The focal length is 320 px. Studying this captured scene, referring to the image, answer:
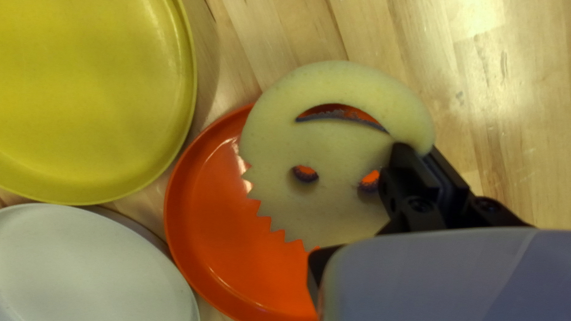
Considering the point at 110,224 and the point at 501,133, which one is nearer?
the point at 501,133

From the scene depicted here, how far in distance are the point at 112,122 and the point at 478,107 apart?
11.49 inches

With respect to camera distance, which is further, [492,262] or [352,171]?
[352,171]

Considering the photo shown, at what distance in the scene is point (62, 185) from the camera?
0.935ft

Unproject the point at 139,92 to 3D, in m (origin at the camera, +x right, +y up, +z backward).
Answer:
(-0.116, 0.059, -0.252)

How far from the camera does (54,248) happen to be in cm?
32.3

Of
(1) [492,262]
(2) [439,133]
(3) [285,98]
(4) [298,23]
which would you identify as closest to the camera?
(1) [492,262]

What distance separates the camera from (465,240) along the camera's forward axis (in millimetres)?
75

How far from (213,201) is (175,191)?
0.114 ft

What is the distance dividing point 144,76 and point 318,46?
136 mm

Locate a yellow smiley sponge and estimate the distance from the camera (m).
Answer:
(351,208), 0.165 m

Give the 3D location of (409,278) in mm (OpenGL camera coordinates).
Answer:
(27, -24, -67)

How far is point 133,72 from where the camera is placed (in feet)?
0.81

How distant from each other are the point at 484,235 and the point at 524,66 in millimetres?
212

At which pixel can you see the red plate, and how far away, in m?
[214, 237], 0.302 m

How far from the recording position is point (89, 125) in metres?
0.27

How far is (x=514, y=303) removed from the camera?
61mm

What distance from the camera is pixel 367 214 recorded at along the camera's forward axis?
0.16 metres

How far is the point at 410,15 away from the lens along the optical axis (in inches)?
8.60
